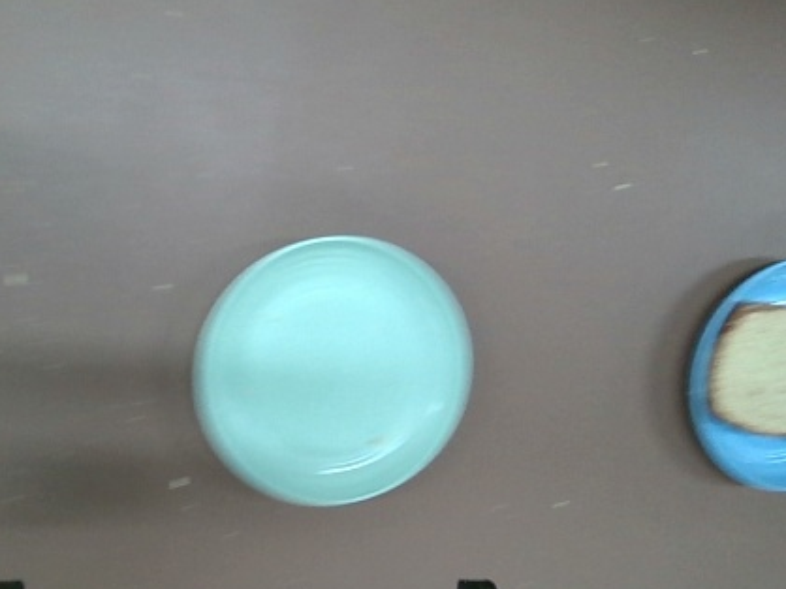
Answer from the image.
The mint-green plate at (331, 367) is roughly 208mm across.
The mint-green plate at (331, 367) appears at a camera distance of 547mm.
